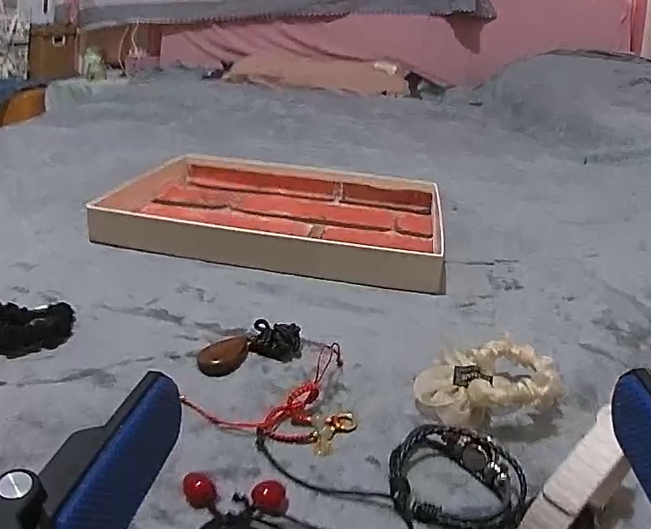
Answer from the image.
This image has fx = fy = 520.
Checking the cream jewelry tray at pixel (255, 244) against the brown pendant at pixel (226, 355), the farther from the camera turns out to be the cream jewelry tray.
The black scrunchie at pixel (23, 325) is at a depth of 31 centimeters.
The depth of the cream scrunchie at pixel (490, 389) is 27 centimeters.
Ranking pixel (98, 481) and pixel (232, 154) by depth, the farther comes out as pixel (232, 154).
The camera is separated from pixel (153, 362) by 31 centimeters.
